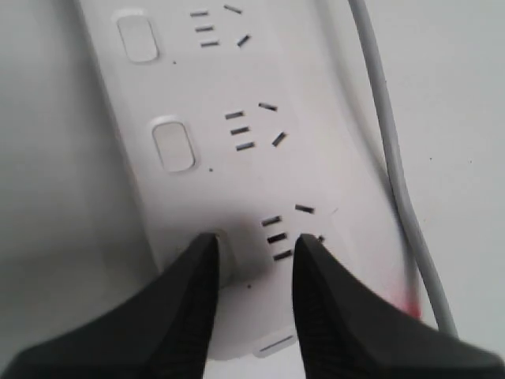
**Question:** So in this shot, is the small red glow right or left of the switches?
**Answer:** Right.

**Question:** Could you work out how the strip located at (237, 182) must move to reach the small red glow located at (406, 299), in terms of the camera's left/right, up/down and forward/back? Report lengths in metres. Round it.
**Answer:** 0.08 m to the right, 0.06 m down and 0.04 m forward.

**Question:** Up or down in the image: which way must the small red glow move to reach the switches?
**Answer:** Up.

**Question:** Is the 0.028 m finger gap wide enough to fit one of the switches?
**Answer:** Yes.

